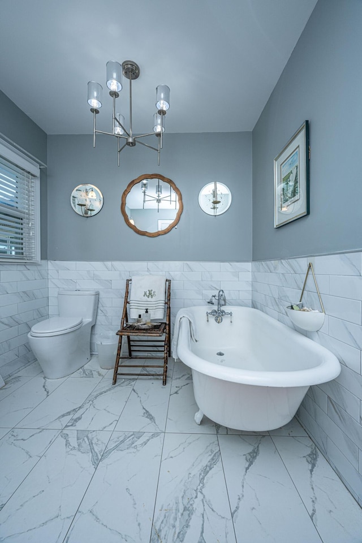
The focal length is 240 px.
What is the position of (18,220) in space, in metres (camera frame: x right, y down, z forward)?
(-1.60, -0.50, 2.36)

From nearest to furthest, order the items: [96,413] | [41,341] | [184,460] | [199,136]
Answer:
1. [184,460]
2. [96,413]
3. [41,341]
4. [199,136]

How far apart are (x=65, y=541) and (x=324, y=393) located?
1.32 m

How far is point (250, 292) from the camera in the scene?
8.83 feet

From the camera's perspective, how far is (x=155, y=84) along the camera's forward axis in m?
1.95

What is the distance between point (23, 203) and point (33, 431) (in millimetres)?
2051

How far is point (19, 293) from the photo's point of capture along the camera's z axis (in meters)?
2.33

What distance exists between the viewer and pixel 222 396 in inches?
46.6

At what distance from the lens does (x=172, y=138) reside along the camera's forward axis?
2.68m

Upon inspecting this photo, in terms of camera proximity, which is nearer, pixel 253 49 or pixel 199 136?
pixel 253 49

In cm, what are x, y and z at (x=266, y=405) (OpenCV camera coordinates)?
(40, 63, 113)

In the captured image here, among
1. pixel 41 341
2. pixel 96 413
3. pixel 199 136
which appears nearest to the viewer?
pixel 96 413

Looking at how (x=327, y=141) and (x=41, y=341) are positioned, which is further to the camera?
(x=41, y=341)

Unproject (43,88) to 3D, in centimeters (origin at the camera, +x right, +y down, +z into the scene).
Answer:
(-116, -155, 204)

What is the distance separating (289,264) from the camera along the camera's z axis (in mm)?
1738

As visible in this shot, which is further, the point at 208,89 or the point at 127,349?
the point at 127,349

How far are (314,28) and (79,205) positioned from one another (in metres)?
2.43

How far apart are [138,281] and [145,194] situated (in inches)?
38.9

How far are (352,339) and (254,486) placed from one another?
2.67ft

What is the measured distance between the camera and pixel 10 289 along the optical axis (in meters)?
2.22

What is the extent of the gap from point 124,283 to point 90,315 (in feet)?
1.62

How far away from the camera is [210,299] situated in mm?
2674

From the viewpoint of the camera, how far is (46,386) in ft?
6.68
